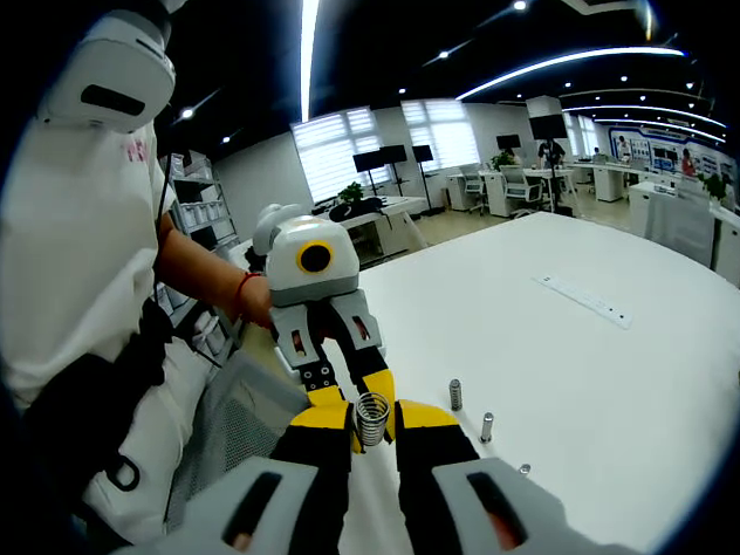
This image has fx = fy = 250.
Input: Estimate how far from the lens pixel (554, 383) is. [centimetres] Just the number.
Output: 27.1
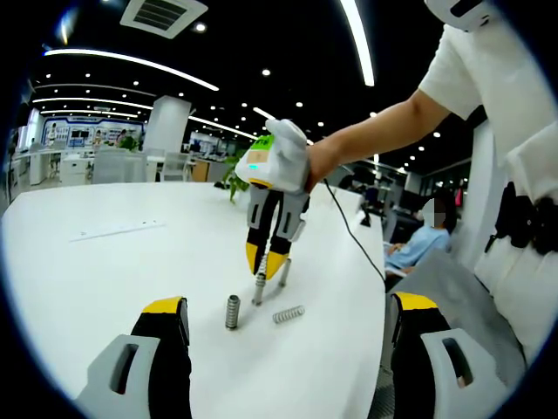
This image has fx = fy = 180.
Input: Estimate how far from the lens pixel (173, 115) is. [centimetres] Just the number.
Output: 434.9
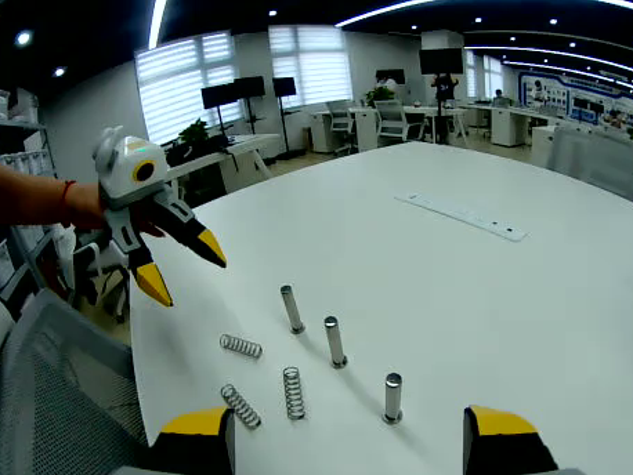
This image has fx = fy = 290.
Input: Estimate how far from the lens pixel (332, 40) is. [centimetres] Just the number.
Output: 466.2
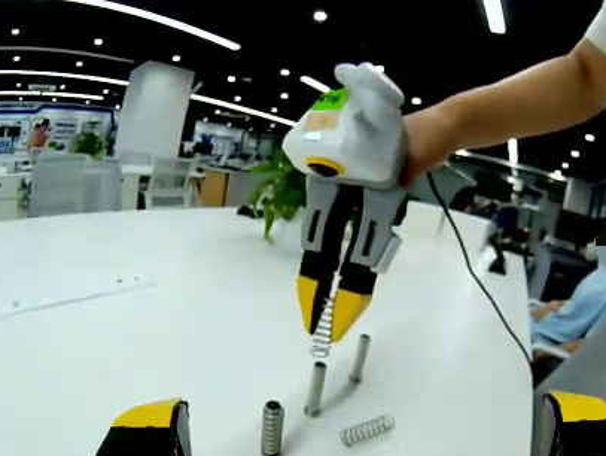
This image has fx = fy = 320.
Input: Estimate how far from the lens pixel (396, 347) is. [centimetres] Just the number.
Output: 40.9
